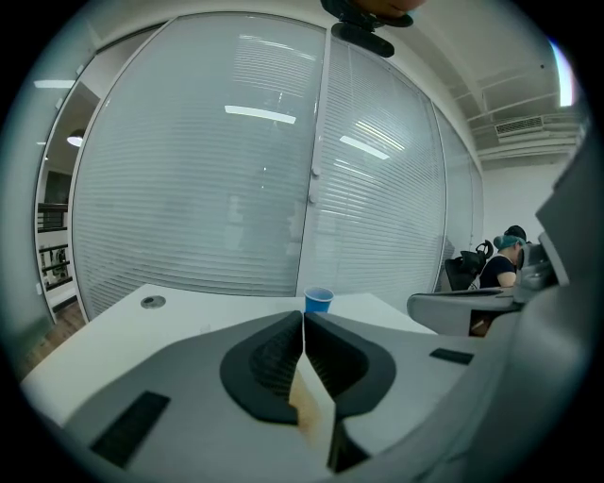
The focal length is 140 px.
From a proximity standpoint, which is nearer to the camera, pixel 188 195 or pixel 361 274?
pixel 188 195

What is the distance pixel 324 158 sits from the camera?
47.8cm

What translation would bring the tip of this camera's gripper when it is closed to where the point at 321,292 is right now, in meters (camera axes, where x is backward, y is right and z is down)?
(-0.234, 0.043, 0.085)

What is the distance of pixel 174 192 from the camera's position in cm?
35.0

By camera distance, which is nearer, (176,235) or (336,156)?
(176,235)

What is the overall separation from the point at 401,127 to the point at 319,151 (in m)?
0.621

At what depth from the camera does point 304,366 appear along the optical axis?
188mm

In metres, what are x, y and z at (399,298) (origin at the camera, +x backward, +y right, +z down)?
(-0.711, 0.587, 0.360)

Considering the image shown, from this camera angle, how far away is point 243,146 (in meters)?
0.397

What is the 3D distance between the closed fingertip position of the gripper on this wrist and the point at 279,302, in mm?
314

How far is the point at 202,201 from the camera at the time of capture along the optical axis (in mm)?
383

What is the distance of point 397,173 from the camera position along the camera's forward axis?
1.970 feet

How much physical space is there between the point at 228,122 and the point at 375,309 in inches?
30.64

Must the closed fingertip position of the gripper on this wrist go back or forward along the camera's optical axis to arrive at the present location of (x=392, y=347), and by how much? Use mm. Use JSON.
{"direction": "back", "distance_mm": 60}

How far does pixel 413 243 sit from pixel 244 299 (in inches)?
34.72

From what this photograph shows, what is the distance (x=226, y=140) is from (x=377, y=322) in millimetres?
708

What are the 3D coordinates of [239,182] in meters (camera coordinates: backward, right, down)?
(-0.410, -0.194, -0.176)

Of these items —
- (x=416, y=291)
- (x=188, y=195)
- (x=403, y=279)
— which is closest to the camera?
(x=188, y=195)

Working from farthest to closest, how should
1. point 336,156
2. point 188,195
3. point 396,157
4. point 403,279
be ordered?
point 403,279 > point 396,157 > point 336,156 > point 188,195

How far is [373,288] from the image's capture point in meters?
0.628

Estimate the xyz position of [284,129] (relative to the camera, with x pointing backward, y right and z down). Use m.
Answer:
(-0.426, -0.058, -0.382)

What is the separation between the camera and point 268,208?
448 millimetres

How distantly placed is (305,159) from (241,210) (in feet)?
0.917

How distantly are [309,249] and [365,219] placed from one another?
287 mm

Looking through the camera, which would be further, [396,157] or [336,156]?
[396,157]

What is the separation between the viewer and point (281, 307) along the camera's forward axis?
364 mm

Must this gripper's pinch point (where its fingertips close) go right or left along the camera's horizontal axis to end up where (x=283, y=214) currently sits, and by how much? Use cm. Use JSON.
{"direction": "left", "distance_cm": 6.6}
